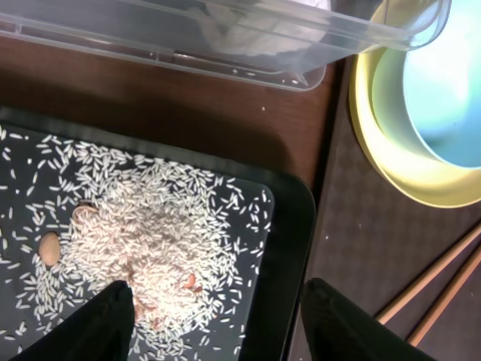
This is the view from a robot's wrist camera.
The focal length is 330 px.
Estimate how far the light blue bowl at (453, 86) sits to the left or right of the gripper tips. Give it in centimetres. Right 20.2 centimetres
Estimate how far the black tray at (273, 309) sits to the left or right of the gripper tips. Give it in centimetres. Right 4.3 centimetres
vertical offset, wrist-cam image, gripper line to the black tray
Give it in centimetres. Down 11.4 centimetres
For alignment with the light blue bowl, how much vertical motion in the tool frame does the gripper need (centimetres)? Up 2.4 centimetres
